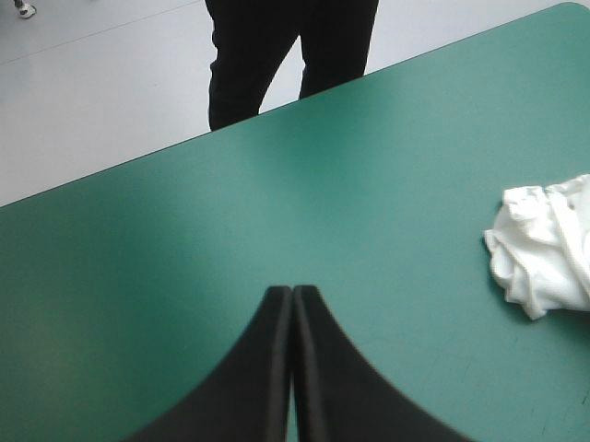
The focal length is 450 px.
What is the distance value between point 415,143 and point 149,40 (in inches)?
74.76

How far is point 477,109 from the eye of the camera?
0.67 meters

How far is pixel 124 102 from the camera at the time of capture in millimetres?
1951

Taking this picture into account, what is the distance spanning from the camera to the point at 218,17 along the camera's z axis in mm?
900

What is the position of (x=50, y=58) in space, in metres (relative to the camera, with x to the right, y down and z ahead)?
(-1.131, -0.660, 2.166)

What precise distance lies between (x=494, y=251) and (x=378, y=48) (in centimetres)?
151.7

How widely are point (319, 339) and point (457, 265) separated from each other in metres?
0.48

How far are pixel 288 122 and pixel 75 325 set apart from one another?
1.270 ft

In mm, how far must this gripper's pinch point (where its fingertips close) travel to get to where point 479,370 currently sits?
420

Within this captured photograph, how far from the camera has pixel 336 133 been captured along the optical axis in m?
0.66

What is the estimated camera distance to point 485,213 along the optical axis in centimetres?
56.8

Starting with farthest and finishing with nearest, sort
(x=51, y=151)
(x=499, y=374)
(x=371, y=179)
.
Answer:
(x=51, y=151), (x=371, y=179), (x=499, y=374)

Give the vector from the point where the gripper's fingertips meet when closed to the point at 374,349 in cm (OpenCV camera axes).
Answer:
(8.7, 12.9, 36.5)

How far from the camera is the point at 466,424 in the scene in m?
0.44

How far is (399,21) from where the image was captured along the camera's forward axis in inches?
77.43

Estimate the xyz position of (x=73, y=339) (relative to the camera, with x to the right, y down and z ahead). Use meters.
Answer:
(-0.246, 0.159, 0.520)

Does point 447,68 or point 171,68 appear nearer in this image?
point 447,68

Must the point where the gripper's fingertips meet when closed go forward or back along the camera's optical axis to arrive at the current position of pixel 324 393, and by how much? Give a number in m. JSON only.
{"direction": "back", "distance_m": 0.050}

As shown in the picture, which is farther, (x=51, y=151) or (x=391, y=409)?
(x=51, y=151)

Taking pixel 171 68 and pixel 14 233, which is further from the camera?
pixel 171 68

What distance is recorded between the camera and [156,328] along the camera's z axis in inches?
20.42

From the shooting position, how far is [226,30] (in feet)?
3.00

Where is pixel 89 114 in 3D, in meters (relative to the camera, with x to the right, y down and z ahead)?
(-0.844, -0.353, 1.928)

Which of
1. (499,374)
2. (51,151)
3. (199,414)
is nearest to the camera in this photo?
(199,414)

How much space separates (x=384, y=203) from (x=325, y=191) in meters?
0.08

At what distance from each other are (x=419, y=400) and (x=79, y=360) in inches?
14.30

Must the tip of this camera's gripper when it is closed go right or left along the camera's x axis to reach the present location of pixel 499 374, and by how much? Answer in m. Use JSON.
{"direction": "right", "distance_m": 0.207}
